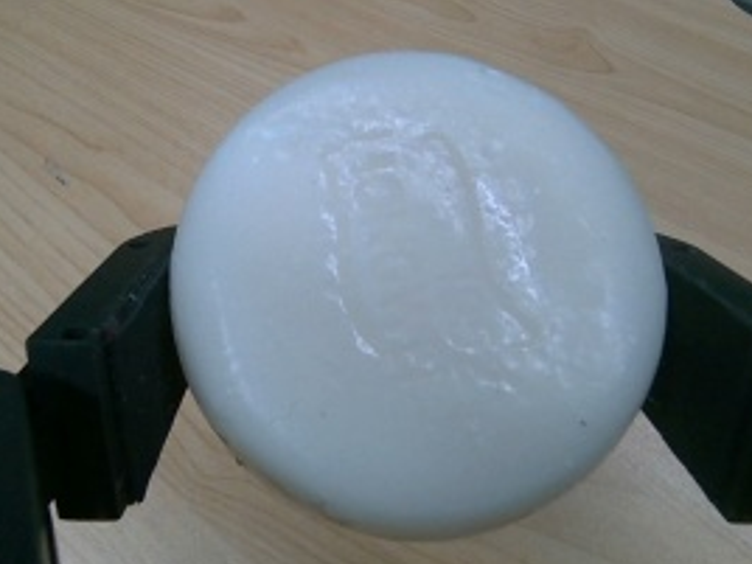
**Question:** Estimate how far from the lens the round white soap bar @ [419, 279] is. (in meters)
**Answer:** Approximately 0.073 m

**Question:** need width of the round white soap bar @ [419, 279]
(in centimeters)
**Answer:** Approximately 6.0 cm

